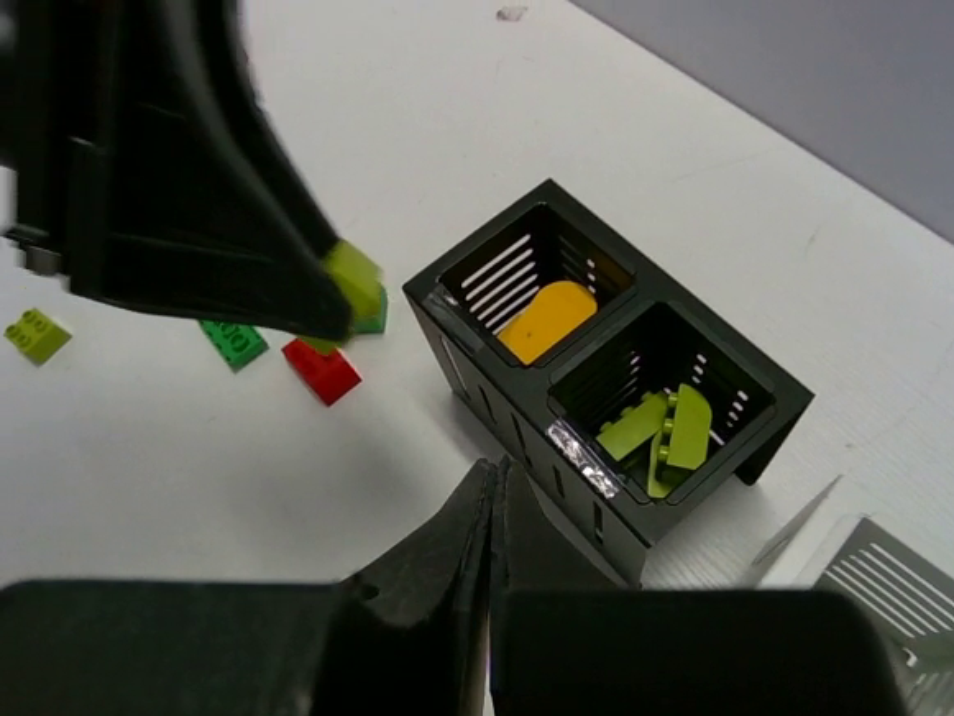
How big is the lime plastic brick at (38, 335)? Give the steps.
Physical size ≈ 3.5 cm
Edge pixels: (22, 319), (54, 352)
Apparent size = √((54 − 22)² + (352 − 319)²) = 46 px
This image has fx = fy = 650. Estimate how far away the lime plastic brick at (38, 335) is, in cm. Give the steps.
Depth = focal length × physical size / apparent size = 650 × 3.5 / 46 = 49.5 cm
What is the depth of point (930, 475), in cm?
40.0
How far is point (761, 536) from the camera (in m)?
0.40
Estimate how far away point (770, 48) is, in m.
0.49
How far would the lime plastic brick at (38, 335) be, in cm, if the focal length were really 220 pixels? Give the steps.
Depth = focal length × physical size / apparent size = 220 × 3.5 / 46 = 16.7 cm
